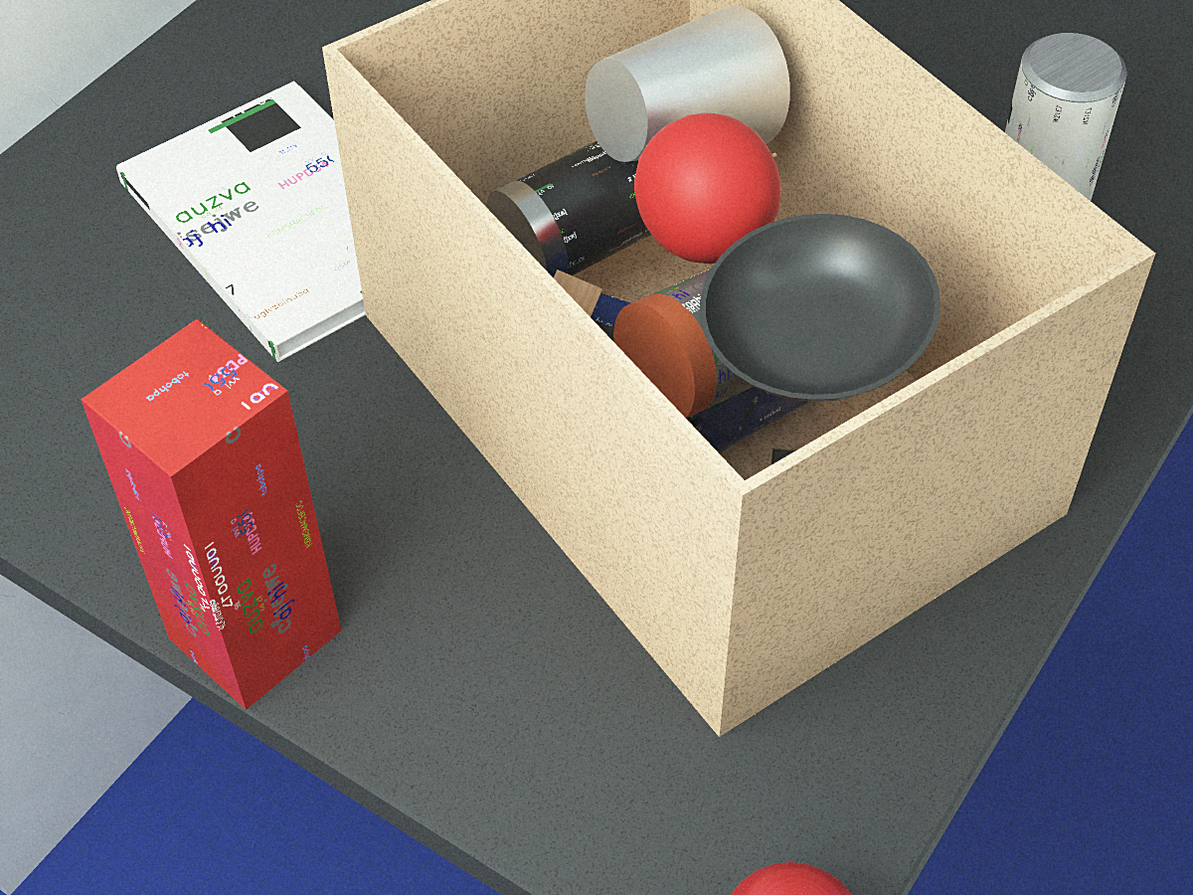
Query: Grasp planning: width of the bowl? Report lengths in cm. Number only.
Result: 12.2
